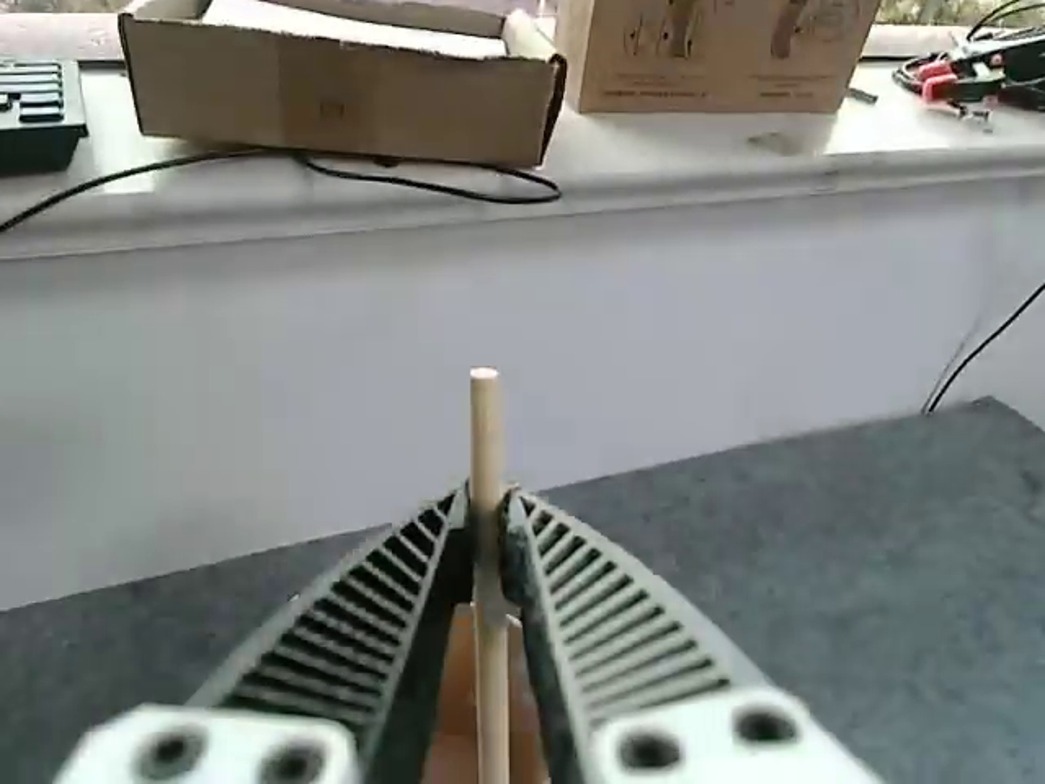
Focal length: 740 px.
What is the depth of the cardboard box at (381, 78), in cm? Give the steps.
Real size ≈ 19.3 cm
Opposite edges: (126, 60), (561, 91)
Size in pixels = √((561 - 126)² + (91 - 60)²) = 436 px
Depth = focal length · real size / size in pixels = 740 · 19.3 / 436 = 32.8 cm
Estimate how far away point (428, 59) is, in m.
0.335
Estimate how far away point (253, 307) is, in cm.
39.6
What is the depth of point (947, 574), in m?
0.526
